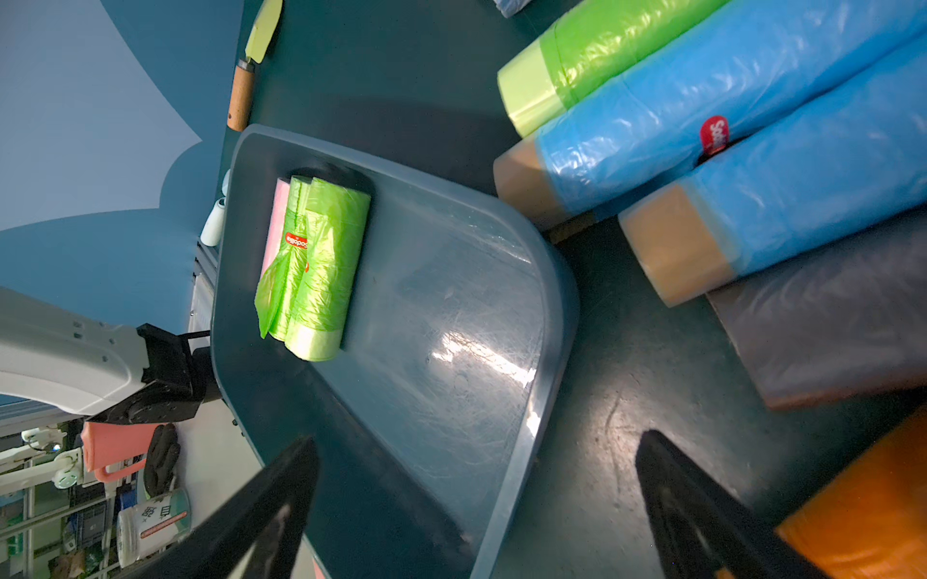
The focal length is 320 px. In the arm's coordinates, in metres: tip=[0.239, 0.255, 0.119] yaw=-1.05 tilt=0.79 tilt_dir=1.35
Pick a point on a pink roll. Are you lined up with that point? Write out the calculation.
Pink roll: pixel (281, 196)
Spot straight below the gripper: (535, 421)
Offset right in the image ≈ -0.280 m
Offset up in the image ≈ 0.132 m
Image right, in the arm's axes = (cos(yaw), sin(yaw)) = (cos(-1.05), sin(-1.05)) = (0.498, -0.867)
Image up, in the arm's axes = (-sin(yaw), cos(yaw)) = (0.867, 0.498)
Move = offset right × image right + offset up × image up = -0.280 × (0.498, -0.867) + 0.132 × (0.867, 0.498) = (-0.025, 0.308) m
Target = tip + move = (0.239, 0.255) + (-0.025, 0.308) = (0.214, 0.563) m
Distance to move = √((-0.025)² + 0.308²) = 0.309 m
Lined up (within 0.02 m)? 0.309 ≥ 0.02, so no
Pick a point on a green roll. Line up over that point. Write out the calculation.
Green roll: pixel (336, 206)
Spot straight below the gripper: (535, 421)
Offset right in the image ≈ -0.188 m
Offset up in the image ≈ 0.110 m
Image right, in the arm's axes = (cos(yaw), sin(yaw)) = (cos(-1.05), sin(-1.05)) = (0.498, -0.867)
Image up, in the arm's axes = (-sin(yaw), cos(yaw)) = (0.867, 0.498)
Move = offset right × image right + offset up × image up = -0.188 × (0.498, -0.867) + 0.110 × (0.867, 0.498) = (0.002, 0.218) m
Target = tip + move = (0.239, 0.255) + (0.002, 0.218) = (0.241, 0.473) m
Distance to move = √(0.002² + 0.218²) = 0.218 m
Lined up to begin with (within 0.02 m)? 0.218 ≥ 0.02, so no
